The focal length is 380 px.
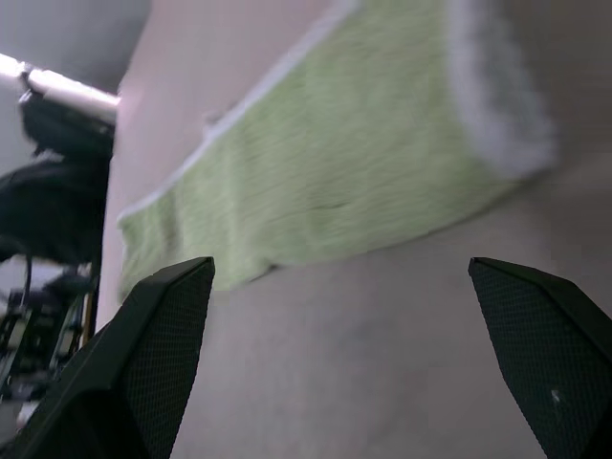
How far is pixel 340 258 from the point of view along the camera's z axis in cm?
15.7

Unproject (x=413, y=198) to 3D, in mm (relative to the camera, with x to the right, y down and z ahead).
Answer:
(39, -11, 130)

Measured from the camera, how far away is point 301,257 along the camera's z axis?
17.7cm

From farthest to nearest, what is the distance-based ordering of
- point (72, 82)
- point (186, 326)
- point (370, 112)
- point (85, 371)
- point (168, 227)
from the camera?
point (72, 82), point (168, 227), point (370, 112), point (186, 326), point (85, 371)

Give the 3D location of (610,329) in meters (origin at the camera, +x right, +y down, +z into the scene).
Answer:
(0.052, 0.017, 0.063)

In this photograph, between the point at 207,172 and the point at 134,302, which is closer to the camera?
the point at 134,302

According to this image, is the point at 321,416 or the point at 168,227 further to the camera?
the point at 168,227

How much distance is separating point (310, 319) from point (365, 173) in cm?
6.9

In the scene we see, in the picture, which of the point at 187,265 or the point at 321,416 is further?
the point at 321,416

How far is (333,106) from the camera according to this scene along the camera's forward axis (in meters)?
0.17

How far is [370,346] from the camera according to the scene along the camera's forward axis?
14.1 centimetres

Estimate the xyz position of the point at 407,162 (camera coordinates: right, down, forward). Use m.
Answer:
(0.037, -0.024, 0.131)

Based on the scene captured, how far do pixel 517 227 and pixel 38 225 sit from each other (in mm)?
1016

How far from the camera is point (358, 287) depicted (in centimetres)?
14.9

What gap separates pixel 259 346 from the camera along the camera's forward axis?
0.20 metres

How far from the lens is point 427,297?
0.404ft

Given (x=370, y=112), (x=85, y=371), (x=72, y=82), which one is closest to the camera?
(x=85, y=371)

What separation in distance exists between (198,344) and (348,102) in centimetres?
11.8

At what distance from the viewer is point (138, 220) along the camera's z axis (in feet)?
1.27

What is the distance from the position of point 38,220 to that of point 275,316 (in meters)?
0.91

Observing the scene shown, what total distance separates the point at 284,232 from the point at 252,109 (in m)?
0.09

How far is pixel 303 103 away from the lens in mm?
188

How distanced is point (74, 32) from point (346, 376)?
1030mm
